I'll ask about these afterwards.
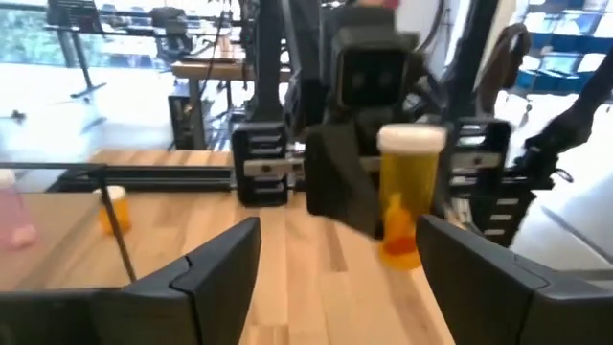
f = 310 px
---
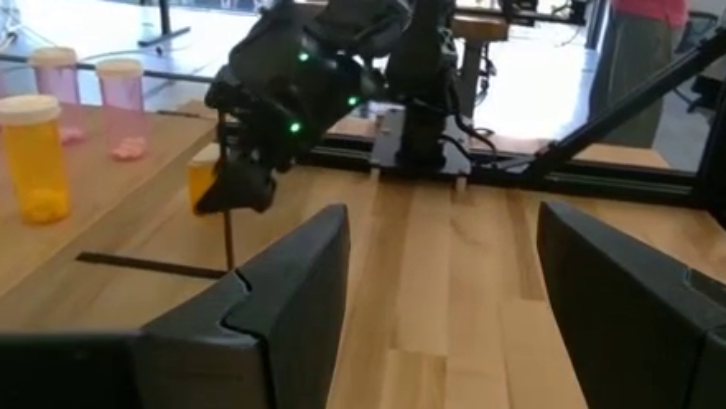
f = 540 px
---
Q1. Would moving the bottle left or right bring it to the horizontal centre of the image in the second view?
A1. right

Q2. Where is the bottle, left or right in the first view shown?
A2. left

